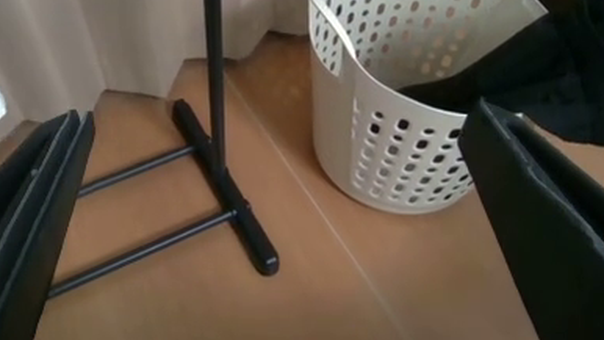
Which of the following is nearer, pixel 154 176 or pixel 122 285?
pixel 122 285

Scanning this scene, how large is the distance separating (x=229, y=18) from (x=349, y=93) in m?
0.401

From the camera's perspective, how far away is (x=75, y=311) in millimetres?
800

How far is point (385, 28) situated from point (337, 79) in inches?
12.92

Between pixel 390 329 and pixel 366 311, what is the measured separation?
1.76 inches

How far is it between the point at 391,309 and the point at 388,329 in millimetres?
34

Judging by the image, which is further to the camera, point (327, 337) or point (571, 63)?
point (327, 337)

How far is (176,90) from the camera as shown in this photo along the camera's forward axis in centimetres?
108.8

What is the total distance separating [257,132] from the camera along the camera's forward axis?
1.054m

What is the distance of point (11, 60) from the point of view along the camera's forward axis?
0.785 metres

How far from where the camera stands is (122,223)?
896 millimetres

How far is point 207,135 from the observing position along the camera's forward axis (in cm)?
99.7

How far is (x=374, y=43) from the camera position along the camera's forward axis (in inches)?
40.28

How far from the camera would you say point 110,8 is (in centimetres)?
85.0

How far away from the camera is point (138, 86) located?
101.7 cm

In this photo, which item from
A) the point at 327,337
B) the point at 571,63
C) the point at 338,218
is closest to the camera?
the point at 571,63

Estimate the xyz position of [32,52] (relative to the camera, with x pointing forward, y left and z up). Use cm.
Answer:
(77.6, 43.8, 19.1)

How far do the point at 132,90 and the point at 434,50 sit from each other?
616mm

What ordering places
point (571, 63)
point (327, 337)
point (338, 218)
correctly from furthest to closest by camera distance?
point (338, 218), point (327, 337), point (571, 63)

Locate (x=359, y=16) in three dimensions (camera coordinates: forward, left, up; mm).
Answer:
(942, -102, 281)

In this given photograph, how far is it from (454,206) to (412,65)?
0.300 m

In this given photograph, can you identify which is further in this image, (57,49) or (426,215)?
(426,215)

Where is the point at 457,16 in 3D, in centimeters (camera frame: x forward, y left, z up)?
(97.6, -28.6, 28.6)
